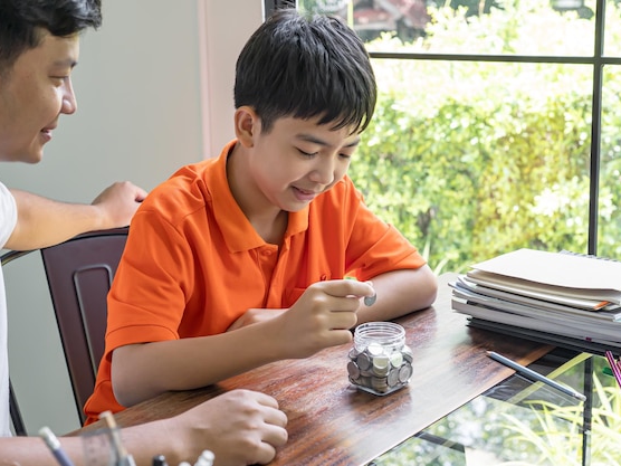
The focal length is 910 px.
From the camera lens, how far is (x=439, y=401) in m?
1.25

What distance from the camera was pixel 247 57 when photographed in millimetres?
1564

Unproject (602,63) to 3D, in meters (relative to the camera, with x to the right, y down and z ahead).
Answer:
(0.65, -0.38, 2.04)

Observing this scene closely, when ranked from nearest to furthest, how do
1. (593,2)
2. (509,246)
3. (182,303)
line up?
(182,303)
(593,2)
(509,246)

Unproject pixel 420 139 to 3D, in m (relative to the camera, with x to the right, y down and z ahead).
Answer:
(0.30, -0.25, 2.46)

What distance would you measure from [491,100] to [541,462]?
141cm

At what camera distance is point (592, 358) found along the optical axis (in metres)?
1.43

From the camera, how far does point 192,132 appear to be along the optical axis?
238 centimetres

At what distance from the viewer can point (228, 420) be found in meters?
1.12

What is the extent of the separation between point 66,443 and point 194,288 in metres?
0.48

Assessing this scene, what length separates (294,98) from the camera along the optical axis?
147 centimetres

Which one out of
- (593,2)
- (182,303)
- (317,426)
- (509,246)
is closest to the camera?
(317,426)

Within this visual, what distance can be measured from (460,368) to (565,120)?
106cm

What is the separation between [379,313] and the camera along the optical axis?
1.59 metres

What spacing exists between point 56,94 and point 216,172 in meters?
0.35

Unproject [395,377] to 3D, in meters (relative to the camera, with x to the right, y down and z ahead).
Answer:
(0.12, 0.20, 1.28)

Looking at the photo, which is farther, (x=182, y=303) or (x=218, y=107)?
(x=218, y=107)

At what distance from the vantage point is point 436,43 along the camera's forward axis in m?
2.27

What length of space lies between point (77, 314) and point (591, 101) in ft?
4.07

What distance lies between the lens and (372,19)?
2331 mm

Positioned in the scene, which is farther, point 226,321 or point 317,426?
point 226,321

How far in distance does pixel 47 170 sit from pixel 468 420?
1666 mm

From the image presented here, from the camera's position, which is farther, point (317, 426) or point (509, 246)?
point (509, 246)
